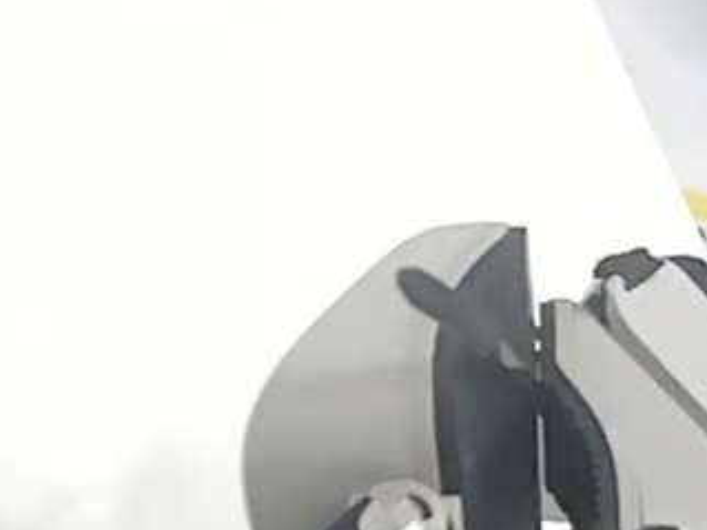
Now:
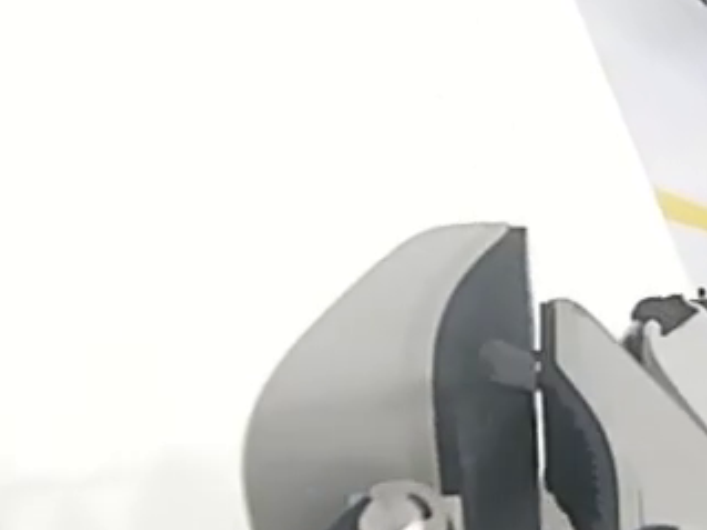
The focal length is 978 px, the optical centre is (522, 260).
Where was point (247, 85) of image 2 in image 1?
[269, 90]
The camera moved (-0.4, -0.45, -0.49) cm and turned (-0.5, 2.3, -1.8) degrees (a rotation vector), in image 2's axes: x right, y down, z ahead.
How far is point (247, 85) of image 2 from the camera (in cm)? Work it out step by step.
Same point in image 1: (269, 90)
Lens distortion: small
Corrected for the turn = (269, 90) rotated by (0.5, -2.3, 1.8) degrees = (232, 71)
Shift in x = 232 − 247 = -15 px
Pixels from centre = 232 − 522 = -290 px
Depth = (focal length × move right − pixels from centre × move ahead) / shift = (978 × (-0.4) − (-290) × (-0.49)) / (-15) = (-391.2 − 142.1) / (-15) = -533.3 / (-15) = 35.6 cm
